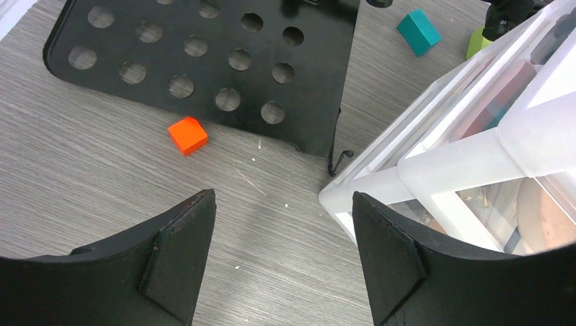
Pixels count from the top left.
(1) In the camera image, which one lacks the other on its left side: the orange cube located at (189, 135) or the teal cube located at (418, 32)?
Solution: The orange cube.
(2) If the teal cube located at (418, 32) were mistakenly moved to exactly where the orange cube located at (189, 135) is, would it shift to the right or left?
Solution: Left.
